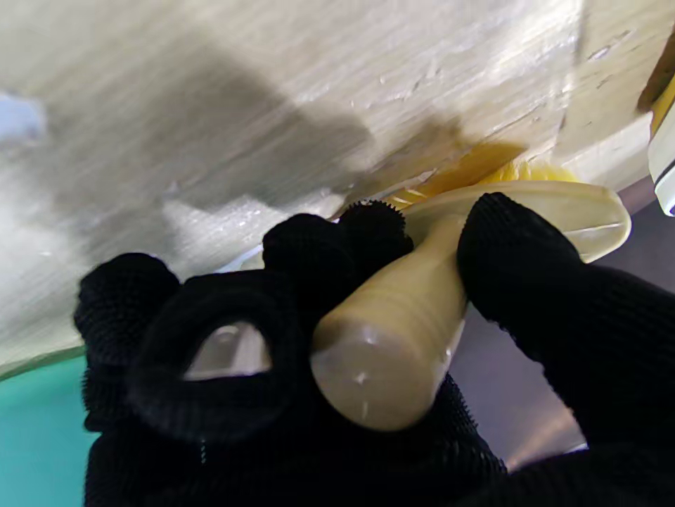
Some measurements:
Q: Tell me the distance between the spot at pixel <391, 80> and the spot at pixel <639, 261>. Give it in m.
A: That's roughly 0.48 metres.
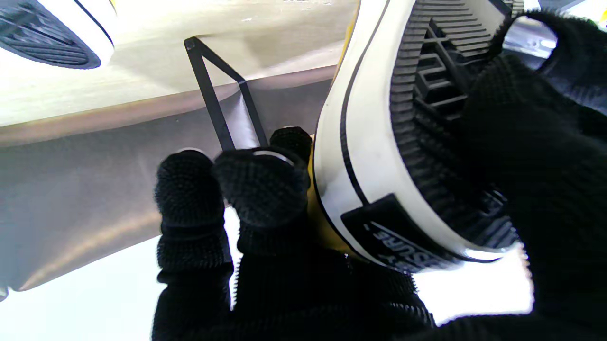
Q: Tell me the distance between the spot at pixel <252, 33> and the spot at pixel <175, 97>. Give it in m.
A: That's roughly 0.19 metres.
